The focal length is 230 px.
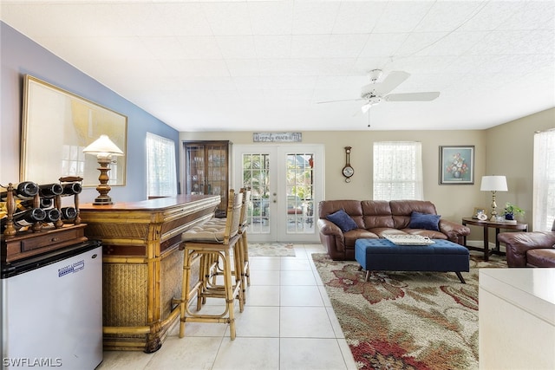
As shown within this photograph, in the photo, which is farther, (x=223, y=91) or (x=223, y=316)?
(x=223, y=91)

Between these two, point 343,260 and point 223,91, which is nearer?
point 223,91

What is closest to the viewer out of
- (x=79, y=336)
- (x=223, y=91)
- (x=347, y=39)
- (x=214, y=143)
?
(x=79, y=336)

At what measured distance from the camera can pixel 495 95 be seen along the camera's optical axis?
9.84 ft

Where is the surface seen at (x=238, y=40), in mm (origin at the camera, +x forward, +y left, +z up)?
(1852, 313, 1148)

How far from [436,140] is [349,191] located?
6.85 ft

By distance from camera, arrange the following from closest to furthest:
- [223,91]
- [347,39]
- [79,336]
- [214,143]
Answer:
[79,336]
[347,39]
[223,91]
[214,143]

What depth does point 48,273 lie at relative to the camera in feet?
4.00

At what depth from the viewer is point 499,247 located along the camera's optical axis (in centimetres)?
437

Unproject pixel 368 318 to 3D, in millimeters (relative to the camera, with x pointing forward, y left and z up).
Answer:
(2217, -868, -1267)

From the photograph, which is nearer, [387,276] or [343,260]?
[387,276]

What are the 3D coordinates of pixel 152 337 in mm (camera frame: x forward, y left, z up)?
(1763, 946, -1152)

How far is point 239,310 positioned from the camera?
233 centimetres

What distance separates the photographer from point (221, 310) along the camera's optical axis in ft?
7.71

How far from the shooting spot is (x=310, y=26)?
1697 mm

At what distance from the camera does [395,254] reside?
2926 mm

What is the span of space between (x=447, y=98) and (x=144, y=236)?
152 inches

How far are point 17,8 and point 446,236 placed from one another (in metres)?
5.42

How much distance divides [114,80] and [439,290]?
4.40 metres

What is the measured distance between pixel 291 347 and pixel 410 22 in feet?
8.43

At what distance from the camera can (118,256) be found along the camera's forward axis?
1722mm

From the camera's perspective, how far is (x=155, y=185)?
3.86m

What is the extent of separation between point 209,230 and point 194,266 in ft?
2.59
